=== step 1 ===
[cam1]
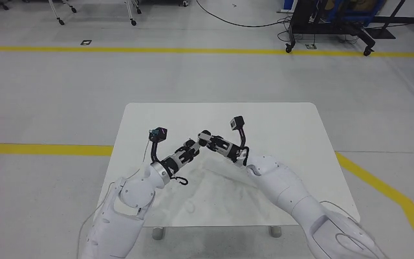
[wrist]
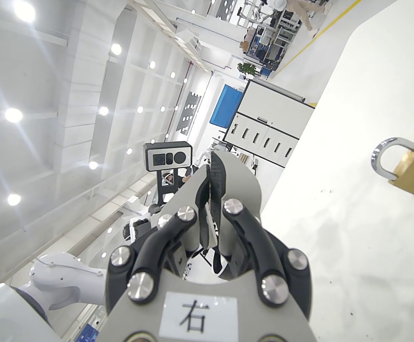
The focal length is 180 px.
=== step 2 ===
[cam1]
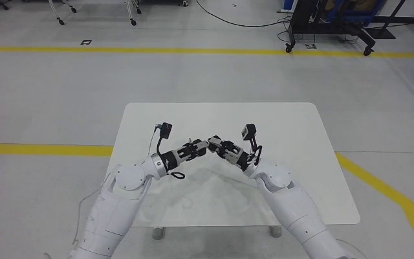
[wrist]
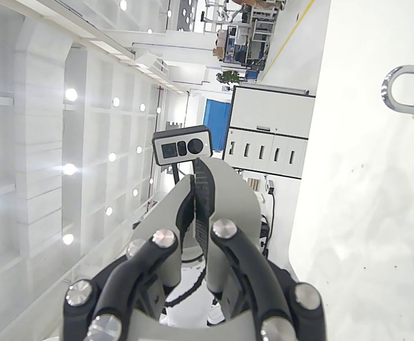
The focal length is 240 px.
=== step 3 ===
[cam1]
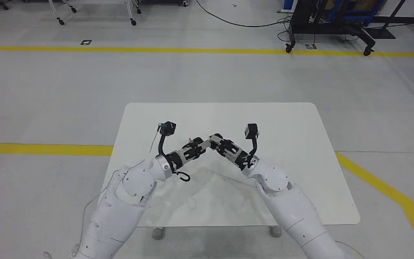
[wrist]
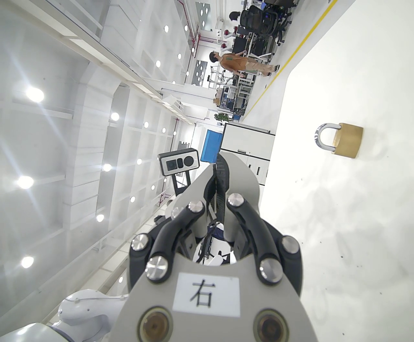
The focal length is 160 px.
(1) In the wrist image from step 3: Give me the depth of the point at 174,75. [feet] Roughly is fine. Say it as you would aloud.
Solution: Eighteen feet
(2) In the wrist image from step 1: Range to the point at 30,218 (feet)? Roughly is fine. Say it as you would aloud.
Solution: Ten feet
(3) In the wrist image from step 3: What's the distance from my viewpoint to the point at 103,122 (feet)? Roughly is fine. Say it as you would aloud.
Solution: Eleven feet
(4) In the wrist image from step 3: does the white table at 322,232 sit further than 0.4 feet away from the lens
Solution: Yes
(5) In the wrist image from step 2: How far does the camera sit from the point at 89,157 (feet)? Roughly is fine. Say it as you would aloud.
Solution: Fourteen feet
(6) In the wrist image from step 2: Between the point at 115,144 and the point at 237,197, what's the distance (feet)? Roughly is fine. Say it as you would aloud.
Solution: Seventeen feet
